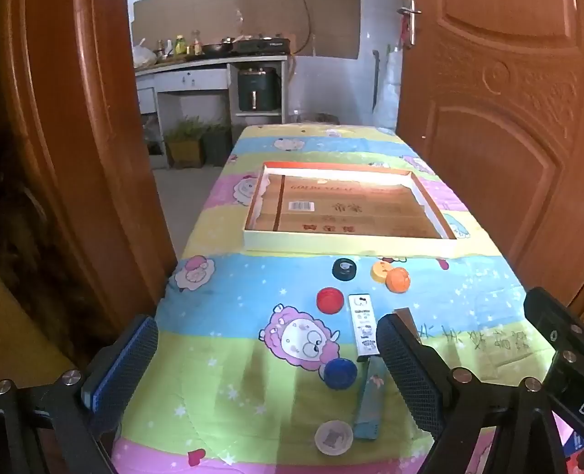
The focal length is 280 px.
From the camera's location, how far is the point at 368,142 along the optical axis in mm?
758

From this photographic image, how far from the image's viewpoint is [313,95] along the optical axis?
77.46 inches

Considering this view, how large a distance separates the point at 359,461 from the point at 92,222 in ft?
1.00

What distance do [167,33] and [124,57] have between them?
2211 mm

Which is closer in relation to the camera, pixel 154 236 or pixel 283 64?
pixel 154 236

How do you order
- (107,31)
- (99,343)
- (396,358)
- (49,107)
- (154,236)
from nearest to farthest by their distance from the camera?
(396,358), (49,107), (107,31), (99,343), (154,236)

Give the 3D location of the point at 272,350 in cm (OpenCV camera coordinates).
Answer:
(-1.8, 11.2, 26.1)

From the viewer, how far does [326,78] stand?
1.89 m

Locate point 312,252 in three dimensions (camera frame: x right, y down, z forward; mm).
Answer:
(27, 20, 370)

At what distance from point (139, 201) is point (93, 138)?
0.295 ft

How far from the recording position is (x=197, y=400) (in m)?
0.21

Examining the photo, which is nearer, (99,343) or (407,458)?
(407,458)

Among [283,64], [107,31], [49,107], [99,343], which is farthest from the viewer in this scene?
[283,64]

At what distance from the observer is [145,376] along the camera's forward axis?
8.71 inches

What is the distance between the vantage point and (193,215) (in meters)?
1.42

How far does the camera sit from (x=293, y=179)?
0.54 m

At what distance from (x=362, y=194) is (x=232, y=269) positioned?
0.28 meters

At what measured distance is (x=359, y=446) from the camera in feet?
0.60

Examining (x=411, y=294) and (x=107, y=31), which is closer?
(x=107, y=31)

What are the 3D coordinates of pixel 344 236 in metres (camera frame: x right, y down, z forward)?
(0.067, -0.001, 0.354)

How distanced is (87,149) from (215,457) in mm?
275

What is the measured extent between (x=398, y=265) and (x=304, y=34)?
2.02 meters

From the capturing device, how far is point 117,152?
0.697 feet
